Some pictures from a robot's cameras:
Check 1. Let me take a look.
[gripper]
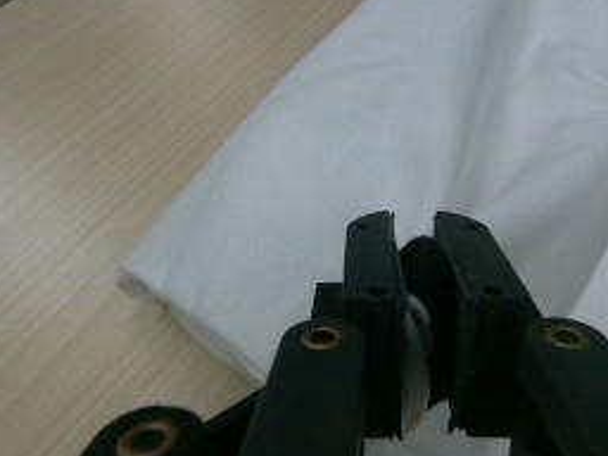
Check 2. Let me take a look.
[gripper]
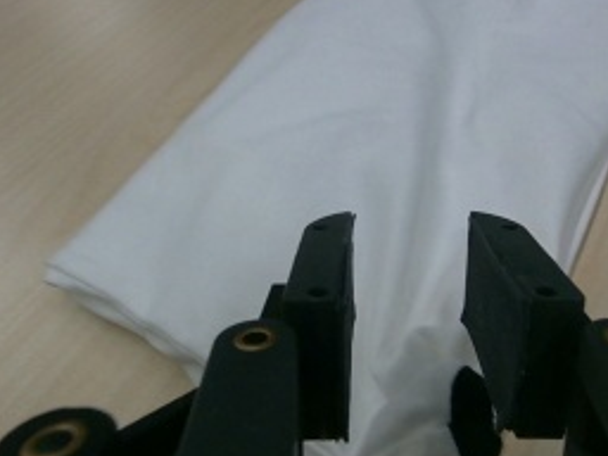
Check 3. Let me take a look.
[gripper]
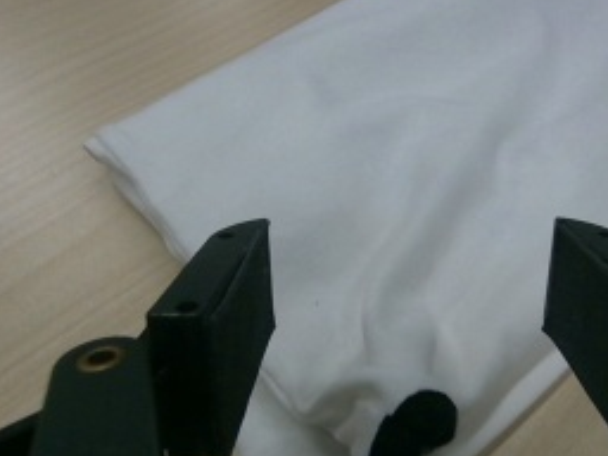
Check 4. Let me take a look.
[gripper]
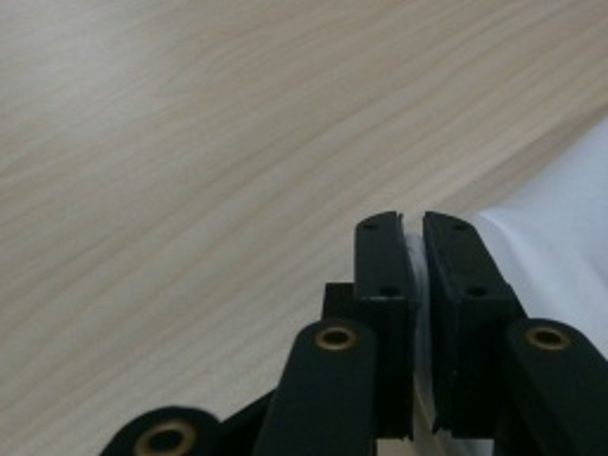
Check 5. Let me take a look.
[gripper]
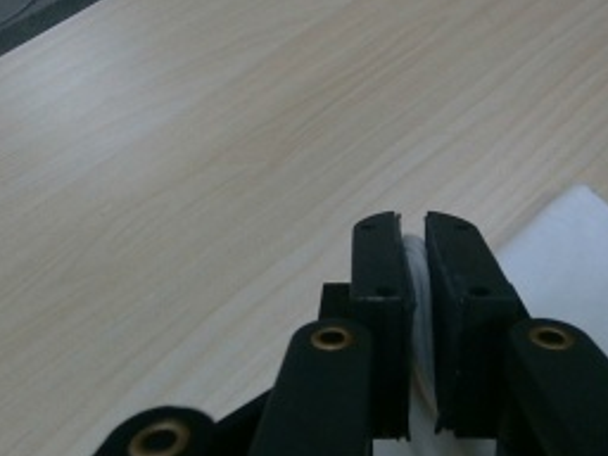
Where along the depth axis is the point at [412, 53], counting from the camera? 30.0 centimetres
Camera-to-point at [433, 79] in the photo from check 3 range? 19.8 centimetres
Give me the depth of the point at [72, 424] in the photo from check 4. 18.2 centimetres
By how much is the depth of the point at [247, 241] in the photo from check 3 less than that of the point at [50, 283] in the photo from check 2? 11.6 centimetres
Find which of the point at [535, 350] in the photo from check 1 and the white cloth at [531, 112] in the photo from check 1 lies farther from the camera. the white cloth at [531, 112] in the photo from check 1
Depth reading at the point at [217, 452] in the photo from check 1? 6.5 centimetres
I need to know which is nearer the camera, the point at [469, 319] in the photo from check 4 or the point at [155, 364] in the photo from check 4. the point at [469, 319] in the photo from check 4
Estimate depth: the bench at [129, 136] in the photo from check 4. 23.7 centimetres
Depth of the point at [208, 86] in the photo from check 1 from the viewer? 28.2 centimetres
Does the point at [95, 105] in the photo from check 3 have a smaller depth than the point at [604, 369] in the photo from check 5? no
